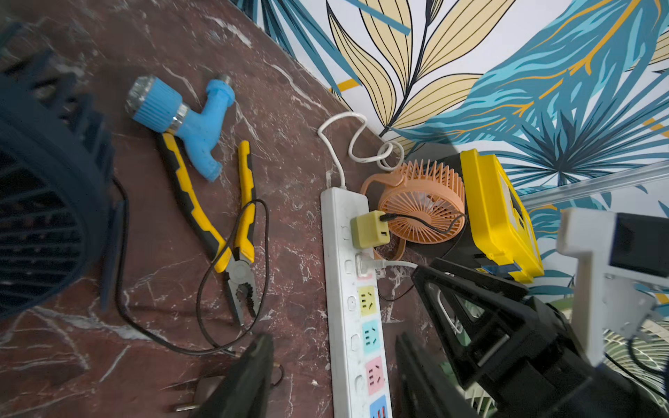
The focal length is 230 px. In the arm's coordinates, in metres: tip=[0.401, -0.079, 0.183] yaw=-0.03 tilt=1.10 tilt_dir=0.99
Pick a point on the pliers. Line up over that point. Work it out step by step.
Pliers: at (246, 224)
Spot straight below the gripper: (195, 326)
Offset right in the picture ≈ 0.022 m
Offset up in the picture ≈ 0.087 m
Picture right, in the arm's axes = (cos(yaw), sin(yaw)) = (cos(-0.03), sin(-0.03)) = (1.000, -0.030)
Picture up, in the arm's axes = (-sin(yaw), cos(yaw)) = (0.030, 1.000)
Move = offset right · picture right + offset up · picture up = 0.022 · (1.000, -0.030) + 0.087 · (0.030, 1.000) = (0.025, 0.086) m
New position = tip + move = (0.401, -0.079) + (0.025, 0.086) = (0.426, 0.007) m
Length of the move = √(0.025² + 0.086²) = 0.090 m
Already lined up (within 0.02 m)? 0.090 ≥ 0.02, so no
